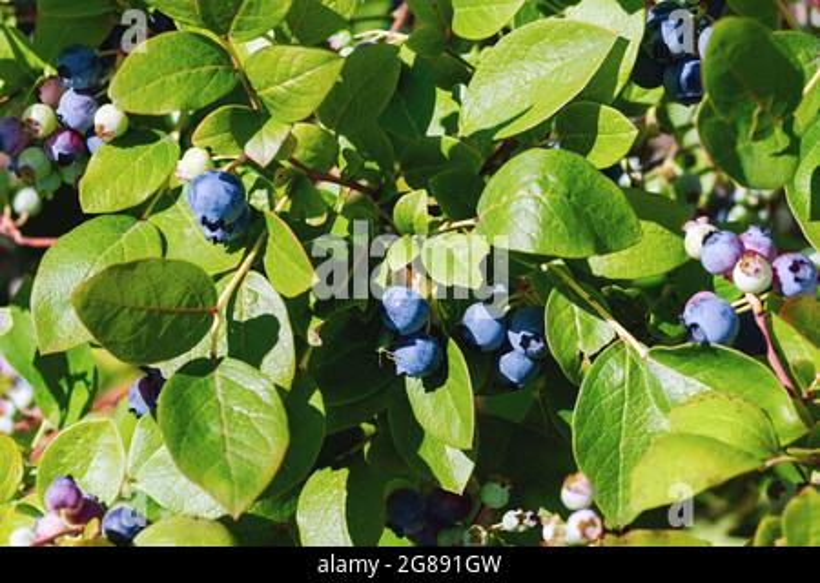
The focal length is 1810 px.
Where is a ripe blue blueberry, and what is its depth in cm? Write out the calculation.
Location: (219, 204)
Edges: (206, 172), (232, 239)
Size in pixels = √((232 − 206)² + (239 − 172)²) = 72 px
Real size ≈ 1.6 cm
Distance = focal length × real size / size in pixels = 1810 × 1.6 / 72 = 40.2 cm
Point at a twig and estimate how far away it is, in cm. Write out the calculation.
Location: (769, 345)
Edges: (749, 294), (793, 398)
Size in pixels = √((793 − 749)² + (398 − 294)²) = 113 px
Real size ≈ 2.5 cm
Distance = focal length × real size / size in pixels = 1810 × 2.5 / 113 = 40.0 cm
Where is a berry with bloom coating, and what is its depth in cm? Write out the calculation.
Location: (711, 319)
Edges: (689, 301), (735, 337)
Size in pixels = √((735 − 689)² + (337 − 301)²) = 58 px
Real size ≈ 1.3 cm
Distance = focal length × real size / size in pixels = 1810 × 1.3 / 58 = 40.6 cm
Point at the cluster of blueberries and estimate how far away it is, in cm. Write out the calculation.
Location: (474, 330)
Edges: (385, 325), (545, 347)
Size in pixels = √((545 − 385)² + (347 − 325)²) = 162 px
Real size ≈ 3.7 cm
Distance = focal length × real size / size in pixels = 1810 × 3.7 / 162 = 41.3 cm
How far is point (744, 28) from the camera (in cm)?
36.7
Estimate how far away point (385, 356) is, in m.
0.424
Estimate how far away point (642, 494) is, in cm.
36.5
